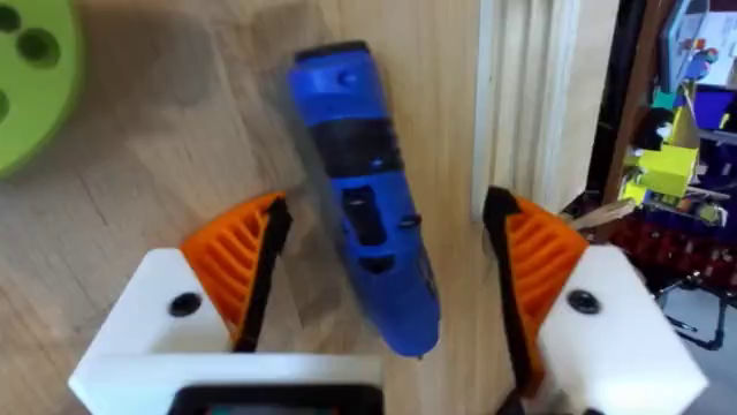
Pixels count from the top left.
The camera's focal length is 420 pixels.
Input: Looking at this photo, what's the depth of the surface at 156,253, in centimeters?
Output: I'd estimate 16.9 centimeters.
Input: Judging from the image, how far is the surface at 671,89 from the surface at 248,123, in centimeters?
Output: That's roughly 129.0 centimeters.
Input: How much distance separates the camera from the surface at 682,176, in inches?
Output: 45.3 inches or so.
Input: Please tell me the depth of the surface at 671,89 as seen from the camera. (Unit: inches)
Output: Maybe 44.0 inches.
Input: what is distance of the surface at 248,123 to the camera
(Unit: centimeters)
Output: Looks like 18.0 centimeters.
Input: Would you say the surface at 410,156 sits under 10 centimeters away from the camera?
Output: Nope.
